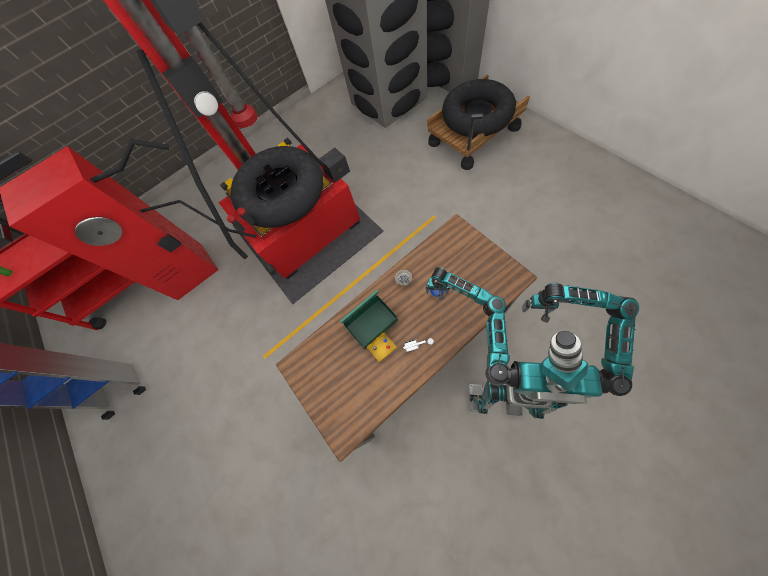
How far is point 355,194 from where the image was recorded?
335.0 centimetres

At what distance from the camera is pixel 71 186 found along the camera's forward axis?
1.94m

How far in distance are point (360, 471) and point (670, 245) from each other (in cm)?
329.6

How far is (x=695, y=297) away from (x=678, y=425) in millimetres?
1064

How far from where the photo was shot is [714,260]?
2.52 meters

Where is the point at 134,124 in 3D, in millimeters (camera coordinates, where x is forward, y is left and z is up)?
(3193, 2705, 1772)

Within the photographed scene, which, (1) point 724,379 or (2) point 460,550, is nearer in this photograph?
(2) point 460,550

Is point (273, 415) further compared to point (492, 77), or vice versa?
point (492, 77)

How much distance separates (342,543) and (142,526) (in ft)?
5.40

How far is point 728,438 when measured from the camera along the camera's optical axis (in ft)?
6.74

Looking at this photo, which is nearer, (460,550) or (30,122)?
(460,550)

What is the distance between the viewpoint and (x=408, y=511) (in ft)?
7.05

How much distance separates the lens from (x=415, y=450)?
2.29m

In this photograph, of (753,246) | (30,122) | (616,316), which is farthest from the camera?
(30,122)

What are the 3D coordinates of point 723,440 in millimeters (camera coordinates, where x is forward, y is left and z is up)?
(2053, -2366, -1063)

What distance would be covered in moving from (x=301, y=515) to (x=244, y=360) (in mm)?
1360

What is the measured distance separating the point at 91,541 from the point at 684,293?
5.20 meters

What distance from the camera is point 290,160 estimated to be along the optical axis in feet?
8.28

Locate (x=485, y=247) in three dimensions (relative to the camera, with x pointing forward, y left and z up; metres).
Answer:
(1.969, -0.679, 0.271)

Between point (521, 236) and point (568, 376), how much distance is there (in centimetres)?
211.6

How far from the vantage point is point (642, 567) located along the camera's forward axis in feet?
6.13

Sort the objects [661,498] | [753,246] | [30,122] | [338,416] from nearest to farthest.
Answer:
[338,416] < [661,498] < [753,246] < [30,122]

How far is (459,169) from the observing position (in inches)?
129.12
